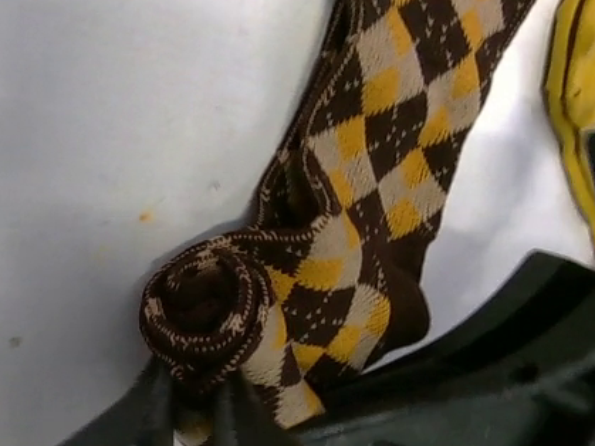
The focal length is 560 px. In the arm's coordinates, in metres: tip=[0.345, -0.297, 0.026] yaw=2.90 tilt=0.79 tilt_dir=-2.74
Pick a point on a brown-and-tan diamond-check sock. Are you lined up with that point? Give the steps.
Brown-and-tan diamond-check sock: at (291, 300)
Where the gripper would land if it went straight down: (167, 343)
Offset right in the image ≈ 0.031 m
Offset up in the image ≈ 0.011 m
Image right, in the arm's axes = (cos(yaw), sin(yaw)) = (cos(2.90), sin(2.90)) = (-0.971, 0.239)
Image up, in the arm's axes = (-sin(yaw), cos(yaw)) = (-0.239, -0.971)
Move = offset right × image right + offset up × image up = 0.031 × (-0.971, 0.239) + 0.011 × (-0.239, -0.971) = (-0.033, -0.003) m
Goal = tip + move = (0.345, -0.297) + (-0.033, -0.003) = (0.312, -0.300) m
Length of the move = √((-0.033)² + (-0.003)²) = 0.033 m
Lined up (within 0.02 m)? 0.033 ≥ 0.02, so no
